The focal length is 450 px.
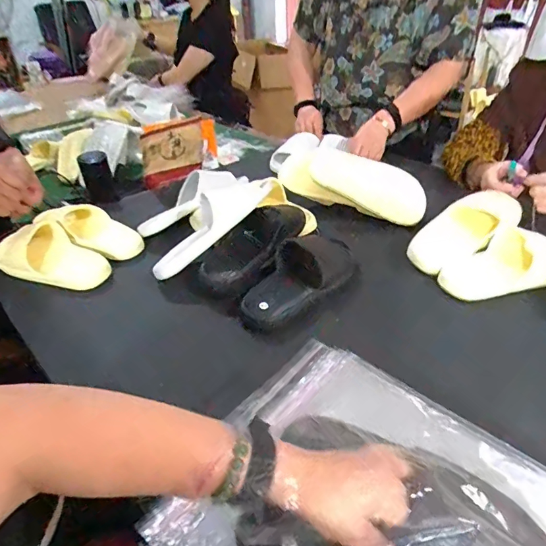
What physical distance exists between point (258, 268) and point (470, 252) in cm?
37.1

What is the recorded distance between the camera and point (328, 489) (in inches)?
14.10

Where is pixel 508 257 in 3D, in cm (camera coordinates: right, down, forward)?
(39.4, -2.6, 74.0)

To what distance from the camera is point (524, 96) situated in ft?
3.457

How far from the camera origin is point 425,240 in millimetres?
787

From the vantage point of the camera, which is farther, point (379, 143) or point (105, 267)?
point (379, 143)

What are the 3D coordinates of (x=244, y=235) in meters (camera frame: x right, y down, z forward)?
(-0.048, -0.063, 0.765)

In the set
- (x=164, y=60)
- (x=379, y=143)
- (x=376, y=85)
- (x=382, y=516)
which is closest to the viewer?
(x=382, y=516)

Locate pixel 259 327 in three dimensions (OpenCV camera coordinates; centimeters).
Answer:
(-2.1, 8.3, 68.2)

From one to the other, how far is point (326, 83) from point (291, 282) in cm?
79.8

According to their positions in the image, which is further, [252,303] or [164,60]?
[164,60]

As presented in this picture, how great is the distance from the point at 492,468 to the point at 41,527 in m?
0.625

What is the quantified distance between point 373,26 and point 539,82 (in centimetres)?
41.2

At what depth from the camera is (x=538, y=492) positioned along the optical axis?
417 mm

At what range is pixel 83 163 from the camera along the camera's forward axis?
43.39 inches

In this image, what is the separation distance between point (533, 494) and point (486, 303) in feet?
1.070

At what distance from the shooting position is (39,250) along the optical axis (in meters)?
0.832

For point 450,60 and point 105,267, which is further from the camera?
point 450,60

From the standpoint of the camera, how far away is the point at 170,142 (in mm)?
1094

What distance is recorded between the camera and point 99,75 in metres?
2.076

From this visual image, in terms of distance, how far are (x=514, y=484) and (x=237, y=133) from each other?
4.372 ft

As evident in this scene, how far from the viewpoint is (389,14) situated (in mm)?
1088

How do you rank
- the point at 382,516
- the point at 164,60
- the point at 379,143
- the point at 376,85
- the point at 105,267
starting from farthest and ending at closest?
the point at 164,60 → the point at 376,85 → the point at 379,143 → the point at 105,267 → the point at 382,516
